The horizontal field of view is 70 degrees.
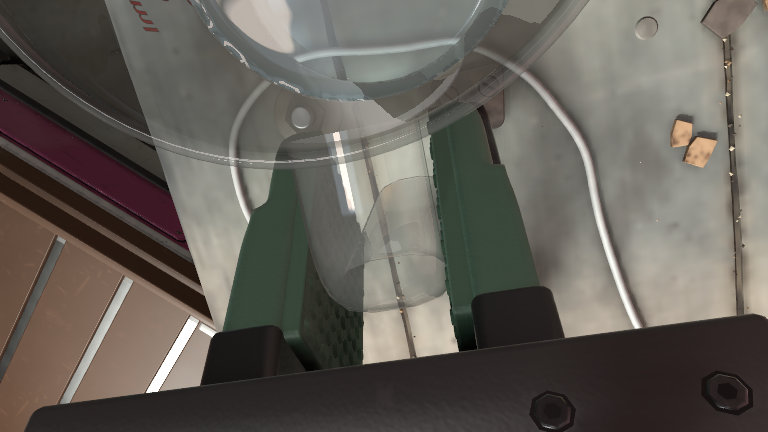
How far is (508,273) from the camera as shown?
0.081m

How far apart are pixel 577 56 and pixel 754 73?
6.2cm

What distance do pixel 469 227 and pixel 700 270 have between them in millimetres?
171

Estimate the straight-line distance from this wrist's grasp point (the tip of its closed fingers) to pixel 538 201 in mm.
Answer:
103

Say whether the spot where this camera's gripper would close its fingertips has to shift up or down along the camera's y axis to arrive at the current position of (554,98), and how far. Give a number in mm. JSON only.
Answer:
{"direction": "up", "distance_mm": 35}

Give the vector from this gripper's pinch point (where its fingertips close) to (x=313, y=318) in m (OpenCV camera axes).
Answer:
(-0.014, 0.025, -0.040)

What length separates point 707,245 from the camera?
21.4 centimetres

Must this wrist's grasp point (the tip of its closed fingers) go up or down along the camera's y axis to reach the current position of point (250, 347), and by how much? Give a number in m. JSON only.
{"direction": "down", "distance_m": 0.028}

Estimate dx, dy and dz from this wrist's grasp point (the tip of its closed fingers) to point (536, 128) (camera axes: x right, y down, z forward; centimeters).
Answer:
(5.6, -2.5, 7.6)

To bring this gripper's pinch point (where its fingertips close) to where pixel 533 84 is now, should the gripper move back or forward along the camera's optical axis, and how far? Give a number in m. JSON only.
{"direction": "forward", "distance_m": 0.069}

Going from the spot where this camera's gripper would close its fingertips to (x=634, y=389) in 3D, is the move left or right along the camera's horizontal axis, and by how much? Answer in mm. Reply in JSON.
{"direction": "right", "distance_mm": 25}

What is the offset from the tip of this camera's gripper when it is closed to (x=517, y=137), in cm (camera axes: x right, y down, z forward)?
(4.9, -2.2, 7.8)

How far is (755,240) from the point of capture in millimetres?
211

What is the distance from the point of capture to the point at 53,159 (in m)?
0.530

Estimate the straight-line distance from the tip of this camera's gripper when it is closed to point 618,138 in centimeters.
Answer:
11.5

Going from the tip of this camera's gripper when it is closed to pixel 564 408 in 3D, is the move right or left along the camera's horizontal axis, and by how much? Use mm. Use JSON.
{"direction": "right", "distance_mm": 18}

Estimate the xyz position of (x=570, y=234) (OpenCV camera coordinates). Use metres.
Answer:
(0.074, 0.007, 0.218)

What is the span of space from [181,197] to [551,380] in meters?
0.199

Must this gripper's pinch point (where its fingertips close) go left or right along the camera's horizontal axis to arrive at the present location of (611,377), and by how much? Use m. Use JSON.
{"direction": "right", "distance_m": 0.023}

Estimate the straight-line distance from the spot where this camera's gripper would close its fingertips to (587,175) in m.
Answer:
0.108
